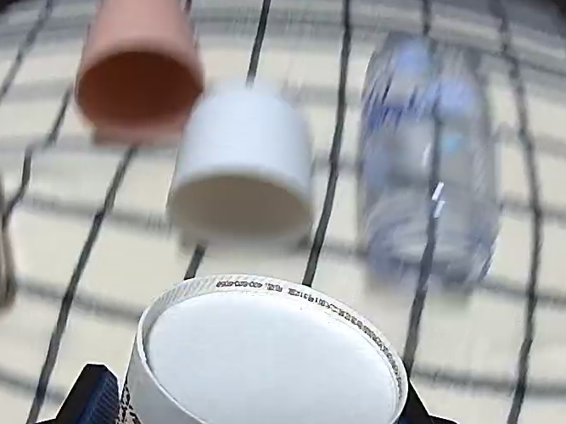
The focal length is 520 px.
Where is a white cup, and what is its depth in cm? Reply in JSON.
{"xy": [243, 161], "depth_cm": 21.6}
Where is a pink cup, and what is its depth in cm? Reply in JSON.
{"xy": [140, 77], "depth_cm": 30.4}
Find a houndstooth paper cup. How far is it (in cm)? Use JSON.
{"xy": [263, 398], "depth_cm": 8.3}
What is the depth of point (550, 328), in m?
0.230
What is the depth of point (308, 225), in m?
0.246
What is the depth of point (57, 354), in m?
0.246
